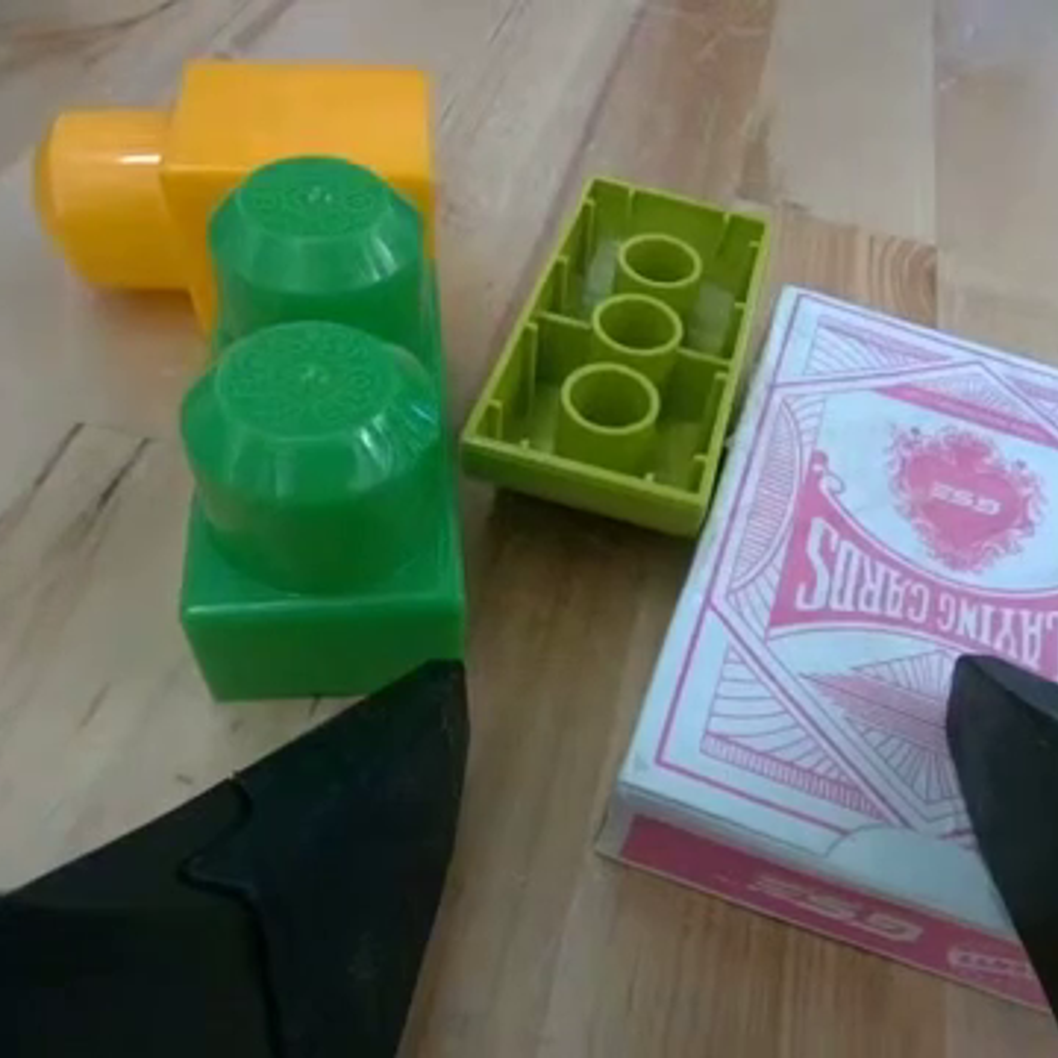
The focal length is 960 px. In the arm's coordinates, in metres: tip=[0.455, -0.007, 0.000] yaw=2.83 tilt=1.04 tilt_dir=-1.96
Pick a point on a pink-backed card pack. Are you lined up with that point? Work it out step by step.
Pink-backed card pack: at (938, 636)
Spot straight below the gripper: (723, 703)
Error right in the image ≈ 0.025 m
Error up in the image ≈ 0.007 m
Image right, in the arm's axes = (cos(yaw), sin(yaw)) = (cos(2.83), sin(2.83)) = (-0.952, 0.307)
Image up, in the arm's axes = (-sin(yaw), cos(yaw)) = (-0.307, -0.952)
Move = error right × image right + error up × image up = 0.025 × (-0.952, 0.307) + 0.007 × (-0.307, -0.952) = (-0.026, 0.001) m
New position = tip + move = (0.455, -0.007) + (-0.026, 0.001) = (0.429, -0.006) m
Length of the move = √((-0.026)² + 0.001²) = 0.026 m
Lined up (within 0.02 m)? 0.026 ≥ 0.02, so no
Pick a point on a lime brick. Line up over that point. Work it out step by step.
Lime brick: at (621, 348)
Spot straight below the gripper: (723, 703)
Error right in the image ≈ -0.014 m
Error up in the image ≈ 0.046 m
Image right, in the arm's axes = (cos(yaw), sin(yaw)) = (cos(2.83), sin(2.83)) = (-0.952, 0.307)
Image up, in the arm's axes = (-sin(yaw), cos(yaw)) = (-0.307, -0.952)
Move = error right × image right + error up × image up = -0.014 × (-0.952, 0.307) + 0.046 × (-0.307, -0.952) = (-0.001, -0.048) m
New position = tip + move = (0.455, -0.007) + (-0.001, -0.048) = (0.454, -0.055) m
Length of the move = √((-0.001)² + (-0.048)²) = 0.048 m
Lined up before the move (within 0.02 m)? 0.048 ≥ 0.02, so no
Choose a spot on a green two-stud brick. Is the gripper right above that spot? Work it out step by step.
Green two-stud brick: at (315, 442)
Spot straight below the gripper: (723, 703)
Error right in the image ≈ -0.045 m
Error up in the image ≈ 0.013 m
Image right, in the arm's axes = (cos(yaw), sin(yaw)) = (cos(2.83), sin(2.83)) = (-0.952, 0.307)
Image up, in the arm's axes = (-sin(yaw), cos(yaw)) = (-0.307, -0.952)
Move = error right × image right + error up × image up = -0.045 × (-0.952, 0.307) + 0.013 × (-0.307, -0.952) = (0.039, -0.026) m
New position = tip + move = (0.455, -0.007) + (0.039, -0.026) = (0.494, -0.033) m
Length of the move = √(0.039² + (-0.026)²) = 0.047 m
Lined up (within 0.02 m)? 0.047 ≥ 0.02, so no
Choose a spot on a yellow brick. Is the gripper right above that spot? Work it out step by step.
Yellow brick: at (312, 113)
Spot straight below the gripper: (723, 703)
Error right in the image ≈ -0.059 m
Error up in the image ≈ 0.076 m
Image right, in the arm's axes = (cos(yaw), sin(yaw)) = (cos(2.83), sin(2.83)) = (-0.952, 0.307)
Image up, in the arm's axes = (-sin(yaw), cos(yaw)) = (-0.307, -0.952)
Move = error right × image right + error up × image up = -0.059 × (-0.952, 0.307) + 0.076 × (-0.307, -0.952) = (0.033, -0.090) m
New position = tip + move = (0.455, -0.007) + (0.033, -0.090) = (0.488, -0.097) m
Length of the move = √(0.033² + (-0.090)²) = 0.096 m
Lined up (within 0.02 m)? 0.096 ≥ 0.02, so no
